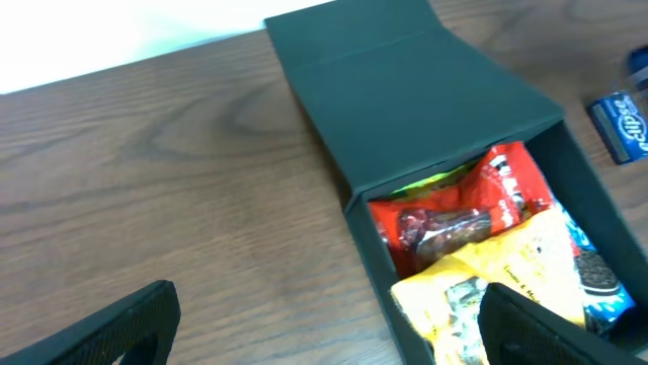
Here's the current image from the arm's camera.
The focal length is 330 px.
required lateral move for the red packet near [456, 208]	right
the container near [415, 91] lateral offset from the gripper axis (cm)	right by 8.6
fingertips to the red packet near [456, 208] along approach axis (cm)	17.4
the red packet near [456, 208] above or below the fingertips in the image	above
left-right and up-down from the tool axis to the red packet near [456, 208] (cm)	right by 11.2; down by 7.2
